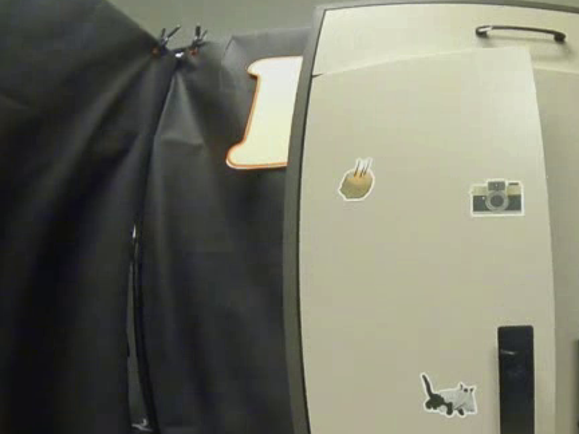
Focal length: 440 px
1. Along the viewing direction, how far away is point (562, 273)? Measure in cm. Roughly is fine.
30 cm.
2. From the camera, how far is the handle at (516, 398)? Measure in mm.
250 mm.
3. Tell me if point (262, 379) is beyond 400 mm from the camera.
Yes.
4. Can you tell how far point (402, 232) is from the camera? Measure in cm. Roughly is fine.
35 cm.
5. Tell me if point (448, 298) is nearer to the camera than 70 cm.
Yes.
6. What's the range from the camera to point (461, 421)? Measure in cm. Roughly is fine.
28 cm.
